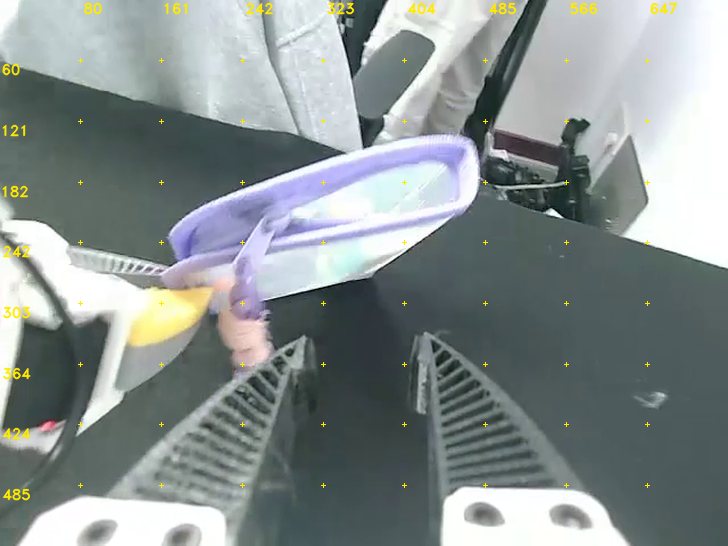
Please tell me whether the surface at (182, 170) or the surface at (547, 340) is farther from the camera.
the surface at (182, 170)
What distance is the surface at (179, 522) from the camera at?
roughly 7.1 centimetres
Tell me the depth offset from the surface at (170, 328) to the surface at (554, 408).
roughly 16.5 centimetres
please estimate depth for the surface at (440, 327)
roughly 36.9 centimetres
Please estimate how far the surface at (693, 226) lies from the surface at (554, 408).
roughly 76.3 centimetres
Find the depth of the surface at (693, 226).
roughly 91.9 centimetres
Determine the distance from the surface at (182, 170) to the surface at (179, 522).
roughly 40.1 centimetres
